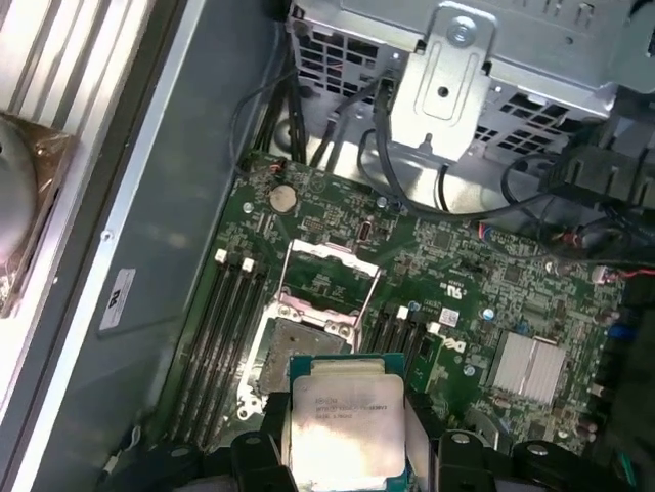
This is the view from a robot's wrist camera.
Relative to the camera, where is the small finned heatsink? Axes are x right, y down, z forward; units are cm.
(14.4, 8.4, 28.9)
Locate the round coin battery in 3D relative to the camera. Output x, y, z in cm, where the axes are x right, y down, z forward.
(-3.2, -4.0, 30.1)
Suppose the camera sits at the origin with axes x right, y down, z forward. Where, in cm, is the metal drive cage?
(7.1, -8.8, 22.7)
